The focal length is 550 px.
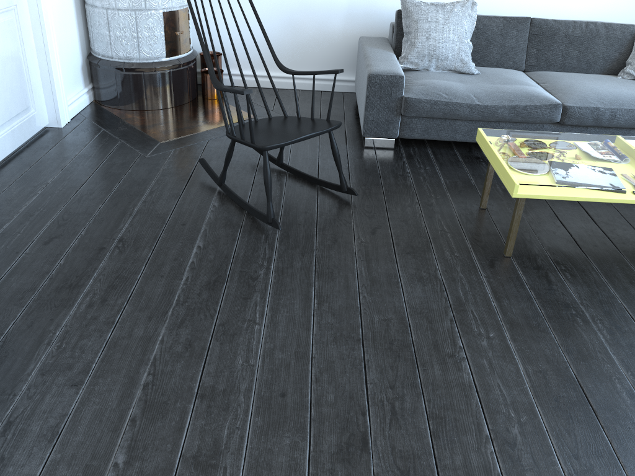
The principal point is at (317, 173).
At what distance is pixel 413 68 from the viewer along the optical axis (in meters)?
3.63

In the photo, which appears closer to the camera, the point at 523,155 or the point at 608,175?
the point at 608,175

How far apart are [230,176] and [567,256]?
5.62ft

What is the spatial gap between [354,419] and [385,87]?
2.06 metres

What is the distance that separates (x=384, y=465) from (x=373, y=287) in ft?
2.51

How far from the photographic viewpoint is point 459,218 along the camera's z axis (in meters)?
2.69

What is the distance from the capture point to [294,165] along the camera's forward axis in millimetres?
3143

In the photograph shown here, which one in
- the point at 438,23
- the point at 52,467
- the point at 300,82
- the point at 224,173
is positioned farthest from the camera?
the point at 300,82

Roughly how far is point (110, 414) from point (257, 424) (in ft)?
1.40

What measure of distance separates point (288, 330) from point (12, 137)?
82.5 inches

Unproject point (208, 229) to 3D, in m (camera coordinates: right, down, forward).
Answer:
(-0.50, 0.26, 2.49)

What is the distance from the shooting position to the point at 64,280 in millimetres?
2108

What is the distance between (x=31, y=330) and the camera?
1859 mm

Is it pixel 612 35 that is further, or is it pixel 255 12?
pixel 612 35

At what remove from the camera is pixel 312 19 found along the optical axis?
13.8 feet

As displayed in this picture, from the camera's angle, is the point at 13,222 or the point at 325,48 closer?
the point at 13,222

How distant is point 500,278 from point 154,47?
8.74ft

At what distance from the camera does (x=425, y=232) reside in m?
2.56

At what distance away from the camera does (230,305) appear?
2.03 meters

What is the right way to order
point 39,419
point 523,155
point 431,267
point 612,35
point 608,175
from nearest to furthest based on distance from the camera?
point 39,419 → point 431,267 → point 612,35 → point 608,175 → point 523,155

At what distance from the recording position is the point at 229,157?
2714mm

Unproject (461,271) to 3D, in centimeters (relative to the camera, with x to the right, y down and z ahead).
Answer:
(60, 41, 229)

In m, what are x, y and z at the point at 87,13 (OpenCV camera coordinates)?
(-1.55, -1.08, 3.68)
